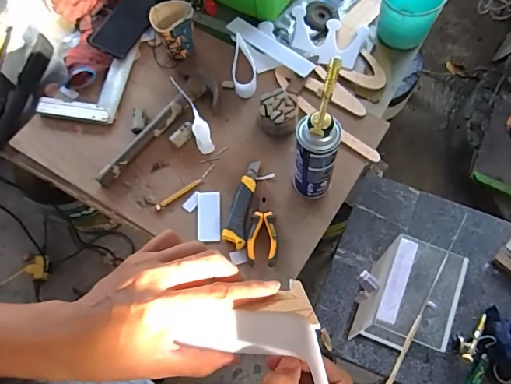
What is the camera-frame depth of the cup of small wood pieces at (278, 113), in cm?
81.8
